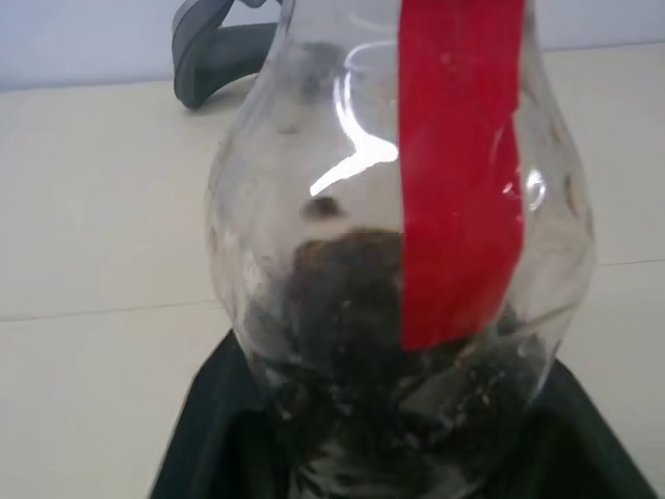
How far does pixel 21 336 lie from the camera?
0.606 feet

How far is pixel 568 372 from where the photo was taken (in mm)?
78

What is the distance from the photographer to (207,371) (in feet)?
0.228

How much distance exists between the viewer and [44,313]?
0.195 metres

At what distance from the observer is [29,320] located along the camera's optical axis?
0.192 m

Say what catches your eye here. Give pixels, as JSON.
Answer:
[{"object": "drink", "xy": [353, 342]}]

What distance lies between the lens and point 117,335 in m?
0.181

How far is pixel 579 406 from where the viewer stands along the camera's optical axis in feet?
0.220

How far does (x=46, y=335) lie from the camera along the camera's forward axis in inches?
7.25

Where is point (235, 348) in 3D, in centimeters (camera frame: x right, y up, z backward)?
(-1.6, -1.6, -7.0)

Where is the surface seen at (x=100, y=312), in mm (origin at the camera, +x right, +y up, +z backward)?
(-110, -28, -193)
